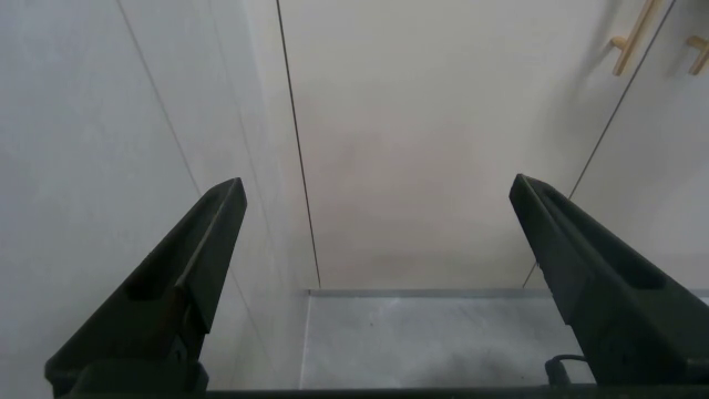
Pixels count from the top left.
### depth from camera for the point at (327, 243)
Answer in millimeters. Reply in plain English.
The point at (327, 243) sits 612 mm from the camera.

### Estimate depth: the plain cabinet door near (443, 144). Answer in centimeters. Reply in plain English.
The depth of the plain cabinet door near (443, 144) is 47.2 cm.

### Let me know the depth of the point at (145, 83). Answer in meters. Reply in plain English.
The z-distance from the camera to the point at (145, 83) is 0.180 m.

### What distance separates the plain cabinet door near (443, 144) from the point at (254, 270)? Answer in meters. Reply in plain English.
A straight line from the plain cabinet door near (443, 144) to the point at (254, 270) would be 0.283 m long.

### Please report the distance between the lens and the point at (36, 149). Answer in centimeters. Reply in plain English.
Looking through the camera, the point at (36, 149) is about 12.6 cm away.

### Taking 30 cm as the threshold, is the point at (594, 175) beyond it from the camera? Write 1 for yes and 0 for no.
1

